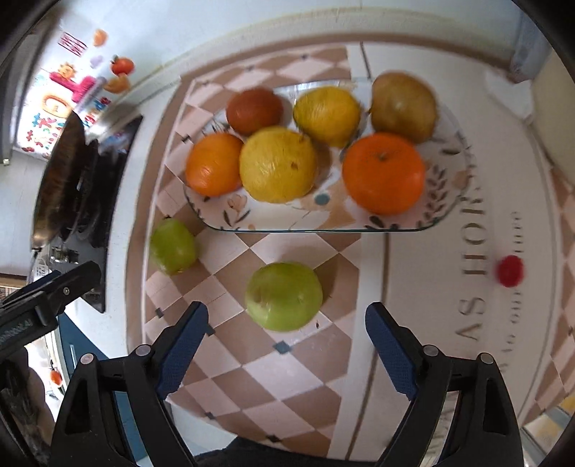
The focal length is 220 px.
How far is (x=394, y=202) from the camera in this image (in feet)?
0.44

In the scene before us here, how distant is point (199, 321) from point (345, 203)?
0.14m

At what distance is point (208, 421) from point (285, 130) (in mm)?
327

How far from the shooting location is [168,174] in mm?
271

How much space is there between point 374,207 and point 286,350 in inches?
5.66

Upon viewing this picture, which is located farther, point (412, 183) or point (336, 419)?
point (336, 419)

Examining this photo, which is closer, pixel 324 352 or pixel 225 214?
pixel 324 352

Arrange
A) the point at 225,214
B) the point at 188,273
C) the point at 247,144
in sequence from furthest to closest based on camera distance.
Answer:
the point at 188,273 → the point at 225,214 → the point at 247,144

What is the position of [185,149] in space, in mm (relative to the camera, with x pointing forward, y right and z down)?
(267, -140, -132)

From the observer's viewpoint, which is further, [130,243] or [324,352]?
[130,243]

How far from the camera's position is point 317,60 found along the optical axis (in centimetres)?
22.2

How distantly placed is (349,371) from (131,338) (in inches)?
12.22

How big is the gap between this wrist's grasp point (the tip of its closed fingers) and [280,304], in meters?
0.01

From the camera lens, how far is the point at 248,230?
182 mm

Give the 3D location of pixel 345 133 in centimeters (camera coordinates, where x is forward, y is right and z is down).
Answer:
(15.8, 4.8, -8.9)

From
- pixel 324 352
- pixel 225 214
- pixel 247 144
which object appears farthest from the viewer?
pixel 225 214

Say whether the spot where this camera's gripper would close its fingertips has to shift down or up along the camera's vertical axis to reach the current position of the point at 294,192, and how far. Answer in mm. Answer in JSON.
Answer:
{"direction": "up", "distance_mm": 74}

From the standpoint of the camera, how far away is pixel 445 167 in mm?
147

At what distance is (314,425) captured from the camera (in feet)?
0.55

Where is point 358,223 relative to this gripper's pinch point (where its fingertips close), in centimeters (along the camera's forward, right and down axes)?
(3.0, 5.3, -5.1)

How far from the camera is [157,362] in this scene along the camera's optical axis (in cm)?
6.5

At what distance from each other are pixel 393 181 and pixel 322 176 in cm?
7.7

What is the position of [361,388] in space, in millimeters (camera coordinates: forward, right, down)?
(160, 68, 130)

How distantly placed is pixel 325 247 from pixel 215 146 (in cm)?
13.1

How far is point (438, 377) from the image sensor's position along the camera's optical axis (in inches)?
2.07

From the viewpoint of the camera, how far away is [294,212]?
7.44 inches

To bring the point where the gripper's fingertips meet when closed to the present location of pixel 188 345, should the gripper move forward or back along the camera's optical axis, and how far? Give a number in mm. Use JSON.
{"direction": "back", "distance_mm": 41}
